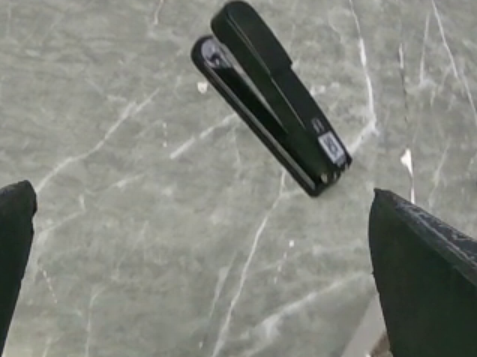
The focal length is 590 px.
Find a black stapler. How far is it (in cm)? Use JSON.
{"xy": [276, 105], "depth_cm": 42.1}
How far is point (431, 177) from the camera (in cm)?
47.5
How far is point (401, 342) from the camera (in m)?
0.121
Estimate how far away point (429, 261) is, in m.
0.104
